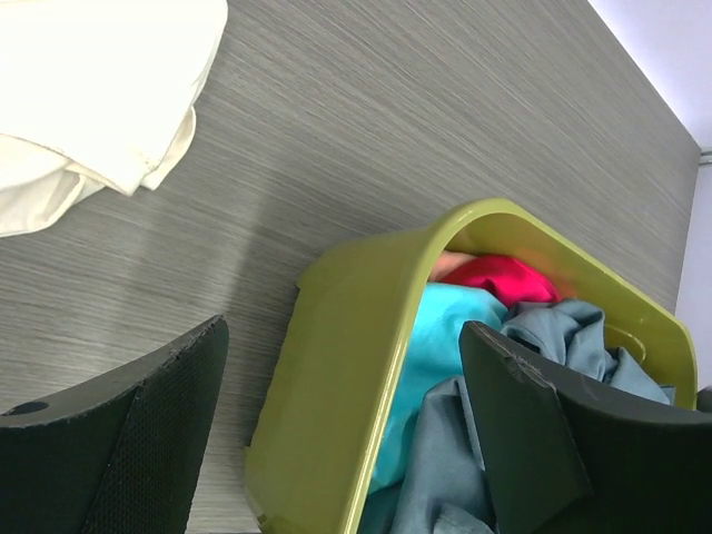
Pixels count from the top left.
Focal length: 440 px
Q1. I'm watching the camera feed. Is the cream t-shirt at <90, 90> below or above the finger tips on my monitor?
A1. above

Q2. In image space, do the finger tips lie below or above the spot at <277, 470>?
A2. above

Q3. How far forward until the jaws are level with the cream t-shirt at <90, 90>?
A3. 13.3cm

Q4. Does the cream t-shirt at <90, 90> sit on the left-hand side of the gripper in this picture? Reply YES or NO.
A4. YES

